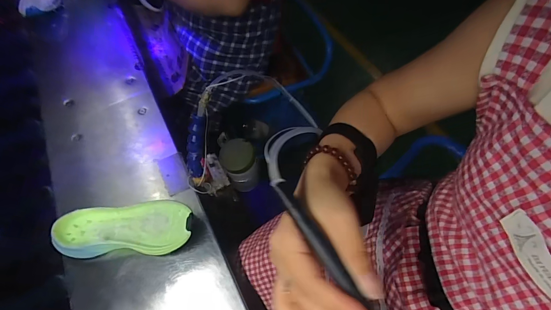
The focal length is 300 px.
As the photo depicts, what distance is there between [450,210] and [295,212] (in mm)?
212

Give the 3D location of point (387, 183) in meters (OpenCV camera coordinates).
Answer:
(0.185, 0.047, 0.495)

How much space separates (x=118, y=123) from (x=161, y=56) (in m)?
0.424

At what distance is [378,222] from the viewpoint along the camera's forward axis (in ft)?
1.358

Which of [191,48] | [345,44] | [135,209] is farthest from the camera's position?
[345,44]

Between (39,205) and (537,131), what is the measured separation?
0.781 meters

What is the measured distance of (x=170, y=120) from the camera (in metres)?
1.059

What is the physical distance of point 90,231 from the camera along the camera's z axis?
51.2 centimetres

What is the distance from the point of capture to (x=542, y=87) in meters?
0.190

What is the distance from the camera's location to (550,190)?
189 millimetres

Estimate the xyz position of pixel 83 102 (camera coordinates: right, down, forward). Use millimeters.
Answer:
(-452, -124, 713)

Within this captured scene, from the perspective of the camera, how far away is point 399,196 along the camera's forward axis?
1.385 ft

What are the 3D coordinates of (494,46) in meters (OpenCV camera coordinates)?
(0.156, -0.077, 0.210)

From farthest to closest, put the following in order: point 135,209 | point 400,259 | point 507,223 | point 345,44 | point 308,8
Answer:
point 345,44 > point 308,8 > point 135,209 > point 400,259 > point 507,223

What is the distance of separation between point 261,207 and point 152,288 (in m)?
0.314

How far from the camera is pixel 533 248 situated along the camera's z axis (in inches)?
7.75

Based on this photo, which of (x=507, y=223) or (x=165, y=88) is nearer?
(x=507, y=223)

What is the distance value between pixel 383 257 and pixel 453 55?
0.248 m

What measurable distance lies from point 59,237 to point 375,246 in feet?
1.611

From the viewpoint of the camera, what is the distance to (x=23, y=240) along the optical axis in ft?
1.909

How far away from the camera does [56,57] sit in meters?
0.858

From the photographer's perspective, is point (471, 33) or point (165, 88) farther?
point (165, 88)
